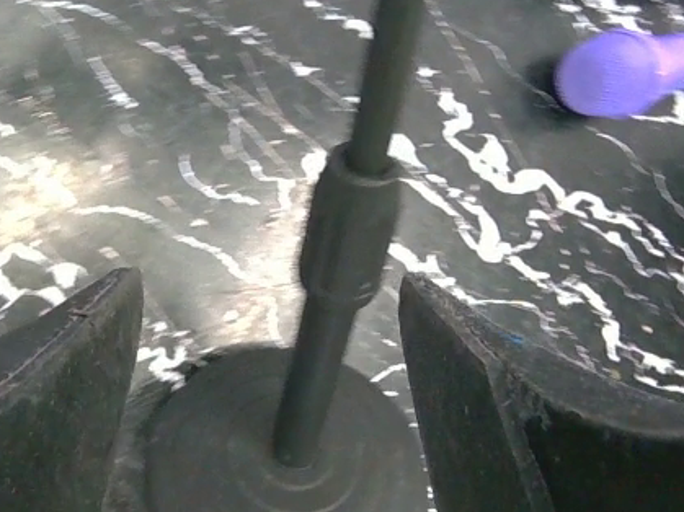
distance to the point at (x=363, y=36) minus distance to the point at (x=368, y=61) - 0.18 meters.
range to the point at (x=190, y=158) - 0.28 meters.
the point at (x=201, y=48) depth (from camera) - 0.29 meters.
